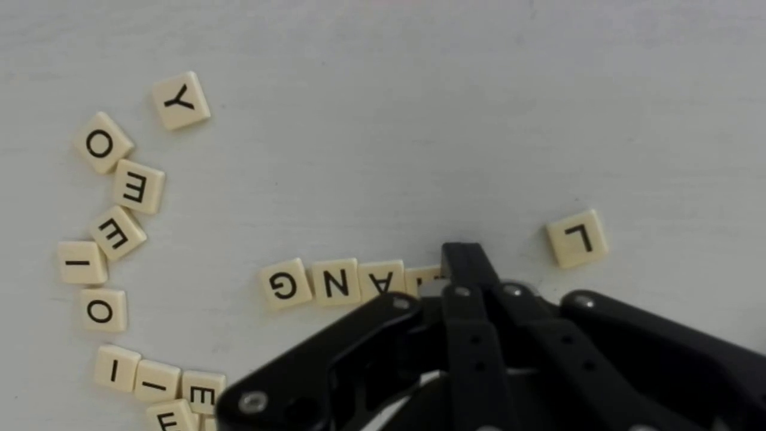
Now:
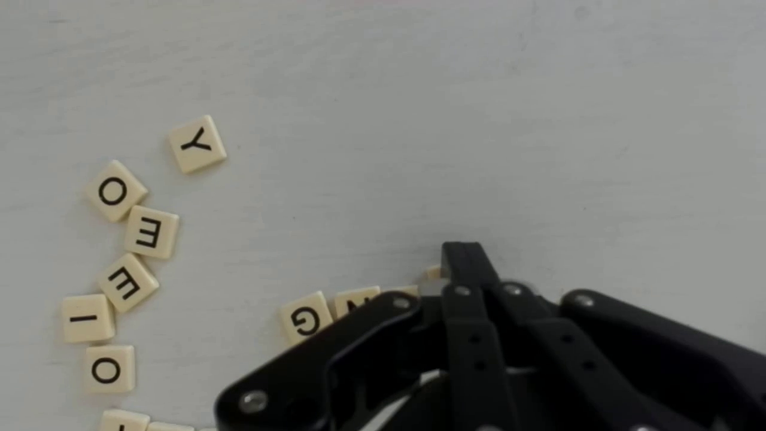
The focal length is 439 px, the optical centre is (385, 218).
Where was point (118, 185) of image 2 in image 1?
[105, 138]
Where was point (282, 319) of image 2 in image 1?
[261, 282]
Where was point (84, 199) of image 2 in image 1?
[73, 149]
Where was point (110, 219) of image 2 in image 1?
[98, 171]
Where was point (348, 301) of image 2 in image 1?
[325, 272]
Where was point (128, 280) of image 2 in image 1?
[117, 231]
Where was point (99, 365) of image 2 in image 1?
[93, 306]
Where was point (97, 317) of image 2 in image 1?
[89, 263]
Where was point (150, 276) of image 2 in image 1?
[138, 229]
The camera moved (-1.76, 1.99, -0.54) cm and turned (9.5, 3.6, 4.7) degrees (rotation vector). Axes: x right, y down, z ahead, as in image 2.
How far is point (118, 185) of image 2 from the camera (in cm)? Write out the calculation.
In image 1: (105, 138)
Lens distortion: small
Corrected for the turn = (105, 138) rotated by (-9.5, -3.6, -4.7) degrees = (65, 235)
Disparity in x = 65 - 118 = -53 px
Pixels from centre = 65 - 385 = -320 px
Depth = (focal length * move right - pixels from centre * move ahead) / disparity = (439 * (-1.76) - (-320) * (-0.54)) / (-53) = (-772.64 - 172.8) / (-53) = -945.44 / (-53) = 17.8 cm
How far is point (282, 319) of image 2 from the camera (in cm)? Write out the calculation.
In image 1: (261, 282)
Lens distortion: small
Corrected for the turn = (261, 282) rotated by (-9.5, -3.6, -4.7) degrees = (234, 373)
Disparity in y = 373 - 319 = 54 px
Pixels from centre = 373 - 218 = 155 px
Depth = (focal length * move down - pixels from centre * move ahead) / disparity = (439 * 1.99 - 155 * (-0.54)) / 54 = (873.61 - (-83.7)) / 54 = 957.31 / 54 = 17.7 cm
